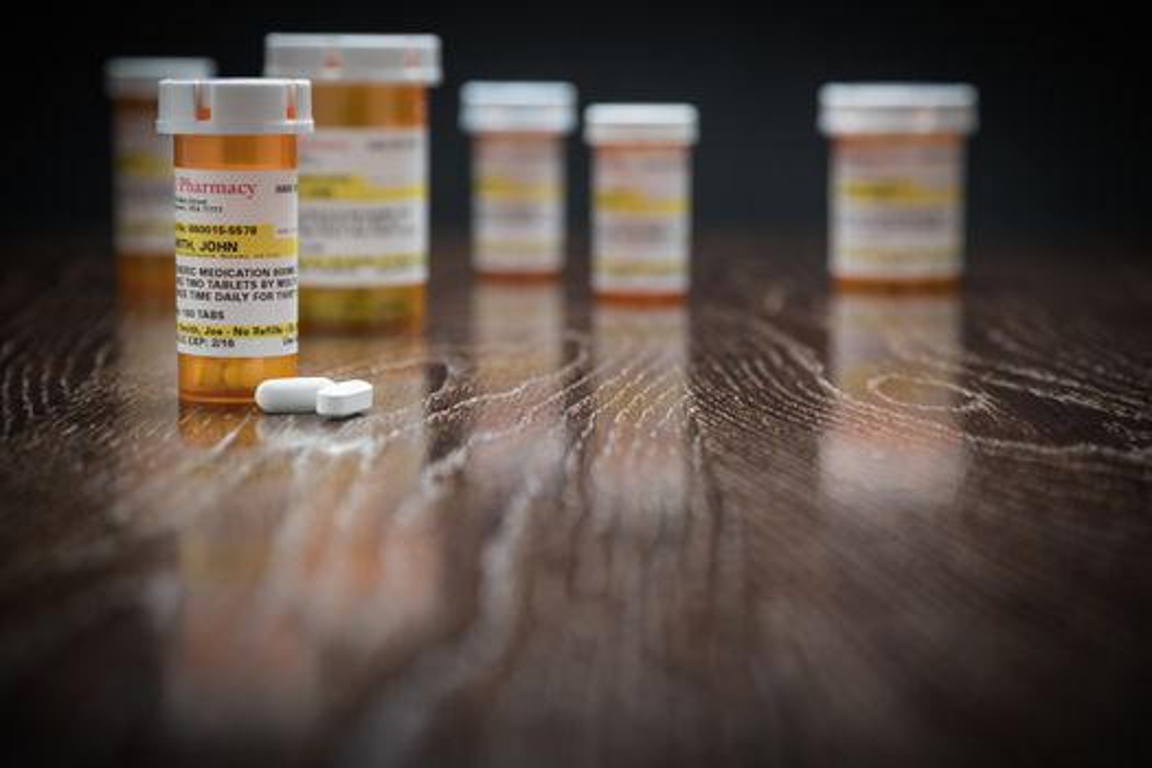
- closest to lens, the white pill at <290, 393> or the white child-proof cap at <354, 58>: The white pill.
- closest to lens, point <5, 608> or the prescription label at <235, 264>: Point <5, 608>.
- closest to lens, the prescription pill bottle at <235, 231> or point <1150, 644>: Point <1150, 644>.
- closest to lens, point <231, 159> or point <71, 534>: Point <71, 534>.
